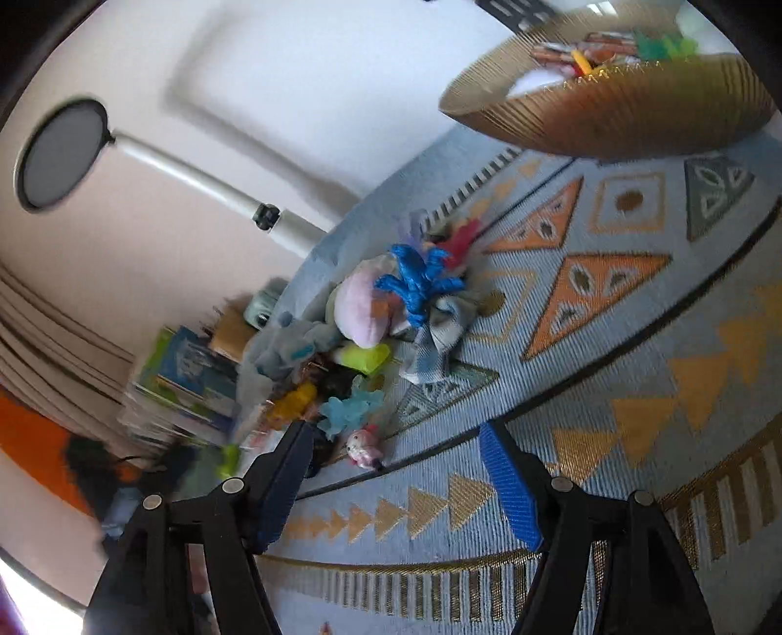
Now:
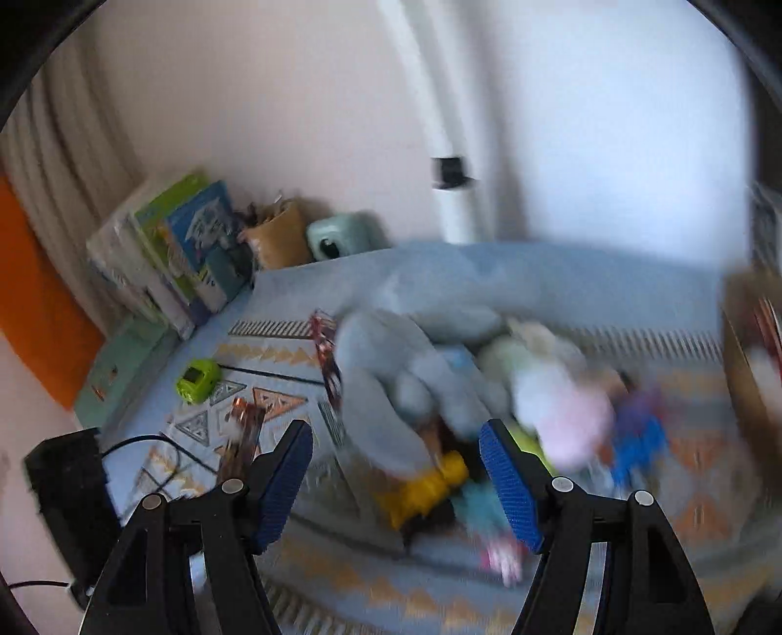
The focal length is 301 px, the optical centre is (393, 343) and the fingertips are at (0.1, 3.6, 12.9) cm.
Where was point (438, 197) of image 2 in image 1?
[273, 238]
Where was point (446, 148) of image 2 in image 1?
[251, 208]
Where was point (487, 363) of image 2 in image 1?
[323, 316]
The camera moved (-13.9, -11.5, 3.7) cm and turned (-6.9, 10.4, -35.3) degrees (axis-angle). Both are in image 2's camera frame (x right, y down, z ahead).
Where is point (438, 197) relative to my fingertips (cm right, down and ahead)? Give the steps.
Same point in image 1: (273, 238)
Lens distortion: too large to triangulate
Depth by eye ≈ 26.5 cm
Right of the camera ≈ 4.4 cm
Down from the camera ≈ -14.1 cm
Offset = (right, down, depth) − fingertips = (4.4, -14.1, 26.5) − (0.1, 3.6, 12.9) = (4.3, -17.7, 13.6) cm
Would closing now pinch that exact spot? no
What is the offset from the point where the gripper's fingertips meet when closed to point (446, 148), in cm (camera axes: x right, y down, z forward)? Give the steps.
Same point in image 1: (251, 208)
Lens distortion: too large to triangulate
Depth by eye ≈ 23.4 cm
Right of the camera ≈ 5.0 cm
Down from the camera ≈ -18.1 cm
Offset = (right, down, depth) − fingertips = (5.0, -18.1, 23.4) − (0.1, 3.6, 12.9) = (4.9, -21.7, 10.5) cm
Would closing now pinch that exact spot? no
